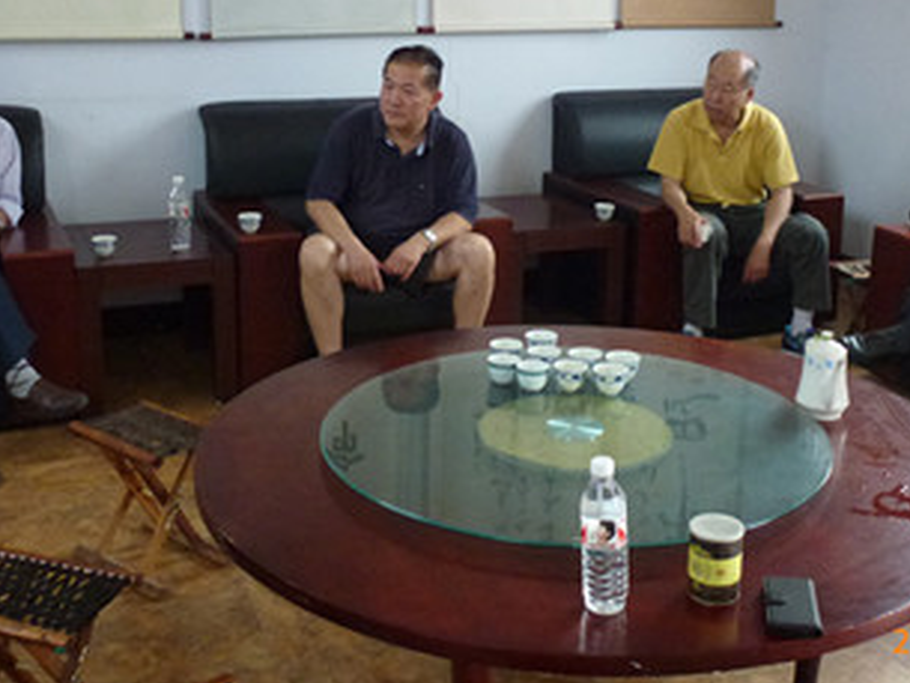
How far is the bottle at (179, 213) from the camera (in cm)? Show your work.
Edge pixels: (179, 174), (179, 252)
Actual size ≈ 25.3 cm
Apparent size = 252 - 174 = 78 px
Focal length ≈ 1160 px
Distance from the camera = focal length × actual size / apparent size = 1160 × 25.3 / 78 = 376.3 cm
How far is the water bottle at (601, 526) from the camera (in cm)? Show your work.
Edge pixels: (602, 455), (606, 617)
Actual size ≈ 23.2 cm
Apparent size = √((606 - 602)² + (617 - 455)²) = 162 px
Distance from the camera = focal length × actual size / apparent size = 1160 × 23.2 / 162 = 166.1 cm
